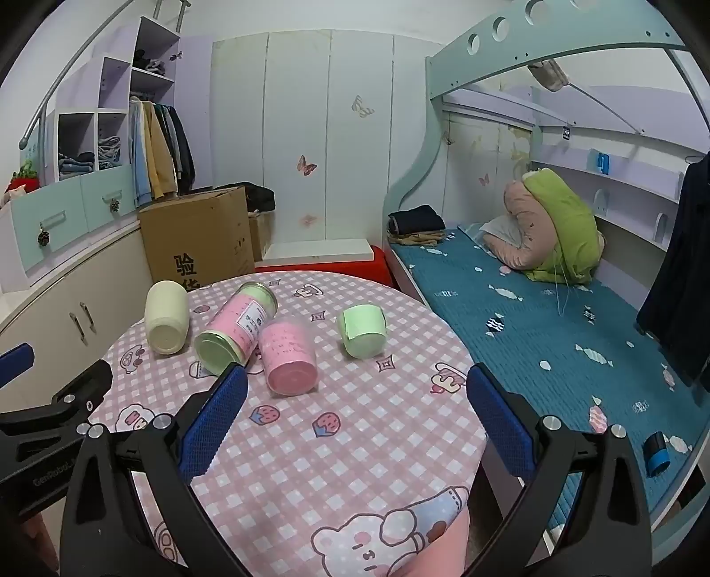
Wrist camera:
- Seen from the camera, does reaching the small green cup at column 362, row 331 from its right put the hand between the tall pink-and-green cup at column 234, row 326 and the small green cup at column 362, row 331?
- no
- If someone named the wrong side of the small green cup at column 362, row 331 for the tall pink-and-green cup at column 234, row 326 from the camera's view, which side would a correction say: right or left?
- left
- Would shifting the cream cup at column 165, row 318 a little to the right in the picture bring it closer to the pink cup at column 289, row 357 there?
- yes
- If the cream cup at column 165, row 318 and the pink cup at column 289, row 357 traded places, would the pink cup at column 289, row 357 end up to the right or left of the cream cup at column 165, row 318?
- left
